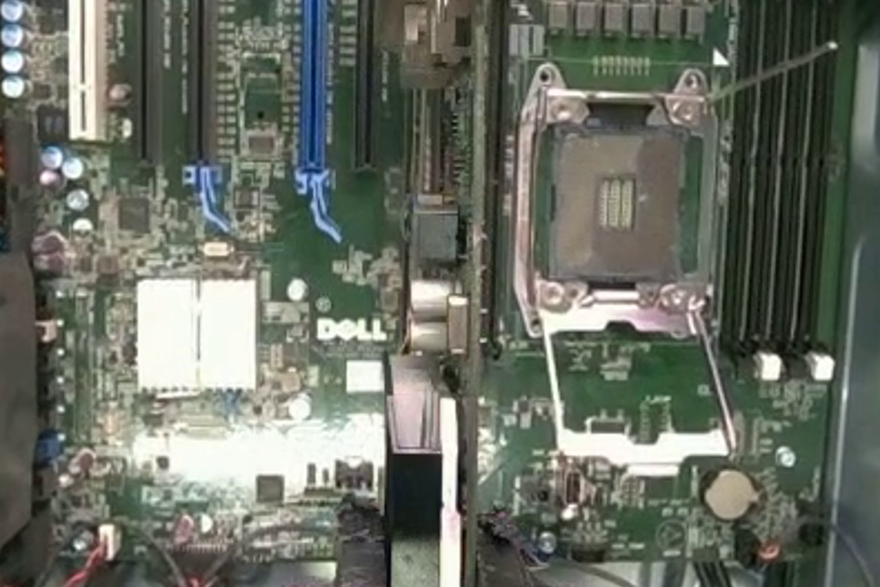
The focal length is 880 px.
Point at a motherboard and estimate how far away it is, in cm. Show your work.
Location: (250, 185)
Edge pixels: (42, 161), (846, 148)
Span in the image = sqrt((846 - 42)^2 + (161 - 148)^2) = 804 px
Actual span ≈ 30.4 cm
Depth = focal length * actual span / span in the image = 880 * 30.4 / 804 = 33.3 cm
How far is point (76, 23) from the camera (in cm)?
30.9
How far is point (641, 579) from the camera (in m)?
0.361
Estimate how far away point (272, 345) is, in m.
0.336
